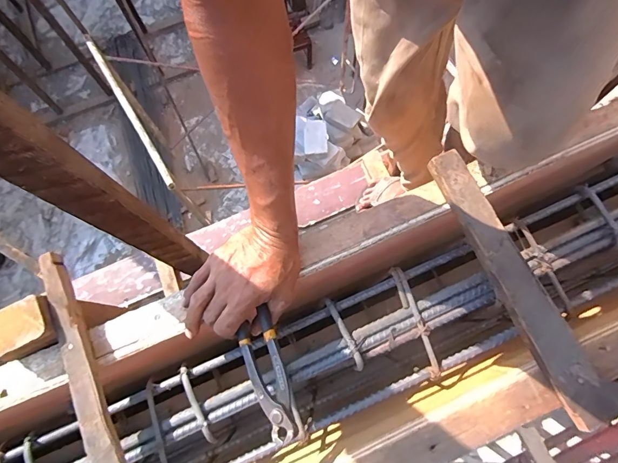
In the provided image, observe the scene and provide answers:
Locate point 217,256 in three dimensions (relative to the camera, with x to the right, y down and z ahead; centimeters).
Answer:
(-10.4, 2.9, 44.1)

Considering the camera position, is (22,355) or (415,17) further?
(415,17)

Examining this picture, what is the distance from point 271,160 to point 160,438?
0.355 m

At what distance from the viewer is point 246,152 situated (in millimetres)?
378

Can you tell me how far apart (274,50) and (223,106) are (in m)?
0.066

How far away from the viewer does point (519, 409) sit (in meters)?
0.435

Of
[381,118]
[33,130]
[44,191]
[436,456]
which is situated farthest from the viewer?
[381,118]

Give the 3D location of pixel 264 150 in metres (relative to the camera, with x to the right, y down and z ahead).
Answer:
(-0.044, -0.079, 0.374)

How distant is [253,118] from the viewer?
35.1cm

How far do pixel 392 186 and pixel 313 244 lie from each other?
632mm

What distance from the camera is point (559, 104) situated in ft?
1.212

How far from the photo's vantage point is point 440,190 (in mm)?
492

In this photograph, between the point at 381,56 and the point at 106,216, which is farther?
the point at 106,216

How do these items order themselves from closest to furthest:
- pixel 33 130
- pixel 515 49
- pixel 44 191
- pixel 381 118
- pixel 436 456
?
1. pixel 515 49
2. pixel 436 456
3. pixel 33 130
4. pixel 44 191
5. pixel 381 118

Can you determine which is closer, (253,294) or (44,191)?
(253,294)

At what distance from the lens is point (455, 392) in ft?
1.556

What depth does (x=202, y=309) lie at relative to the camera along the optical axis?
0.435 m

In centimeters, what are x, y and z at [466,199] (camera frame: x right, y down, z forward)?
(19.0, -3.9, 46.9)

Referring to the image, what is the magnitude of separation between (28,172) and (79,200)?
99 mm

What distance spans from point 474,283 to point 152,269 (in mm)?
1686

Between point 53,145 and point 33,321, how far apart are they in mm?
241

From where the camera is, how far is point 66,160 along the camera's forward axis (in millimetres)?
539

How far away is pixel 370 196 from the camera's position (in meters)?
1.078
